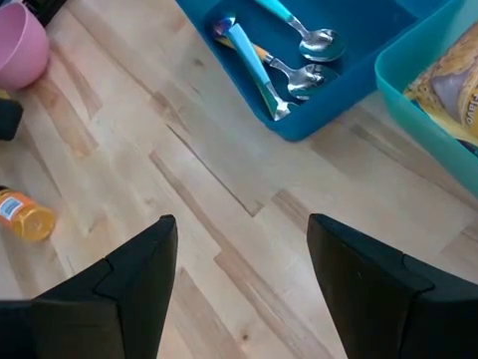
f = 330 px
### With the bottle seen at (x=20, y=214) as the goal, is the required motion of the yellow snack bag seen at (x=476, y=90) to the left or to the right in the image?
a. left
b. right
a. left

### Would getting the yellow snack bag seen at (x=476, y=90) to the bottle involve moving it closer to the camera or farther from the camera?
a. farther
b. closer
a. farther

### Should the gripper move up or down in the image if it needs to get away from the yellow snack bag seen at (x=476, y=90)?
a. up
b. down
b. down

### Is the bottle down or up from the yellow snack bag seen at (x=476, y=90) as it appears in the image?
a. down
b. up
a. down

